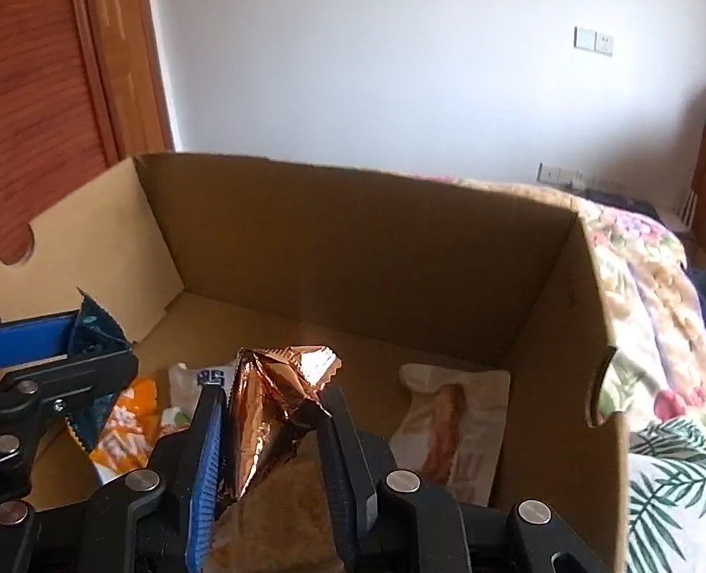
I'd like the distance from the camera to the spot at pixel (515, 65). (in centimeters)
Its depth is about 149.6 cm.

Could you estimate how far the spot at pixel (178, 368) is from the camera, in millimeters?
I'd estimate 270 mm.

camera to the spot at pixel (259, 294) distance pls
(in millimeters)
The spot at pixel (259, 294) sits about 323 mm away.

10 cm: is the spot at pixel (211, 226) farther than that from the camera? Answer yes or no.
yes

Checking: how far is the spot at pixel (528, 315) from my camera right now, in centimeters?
25.8 cm, roughly.

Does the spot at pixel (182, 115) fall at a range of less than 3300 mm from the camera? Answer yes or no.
yes

